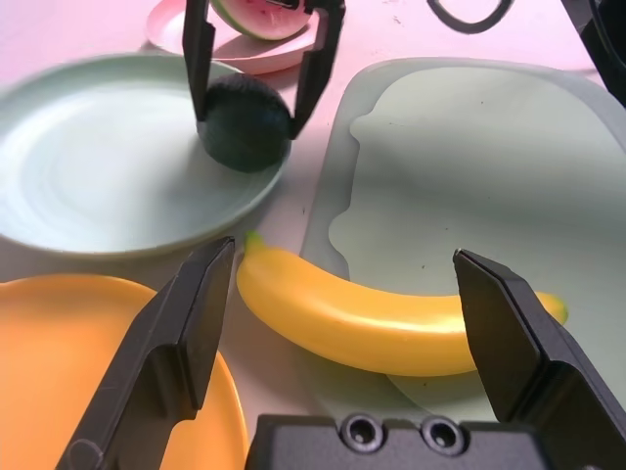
<question>What distance is the point at x=596, y=141 from the camera at?
1: 521 mm 2: 265 mm</question>
<answer>2</answer>
<question>how far away is the banana at pixel x=391, y=323 from the camera in this shot
1: 153 mm 2: 1089 mm 3: 294 mm 4: 566 mm</question>
<answer>1</answer>
<question>Looking at this photo, what's the depth of the point at x=57, y=182?
1: 255 mm 2: 496 mm</question>
<answer>1</answer>
<question>how far the banana at pixel x=391, y=323 from the point at x=152, y=180
1: 104 mm 2: 187 mm</question>
<answer>2</answer>
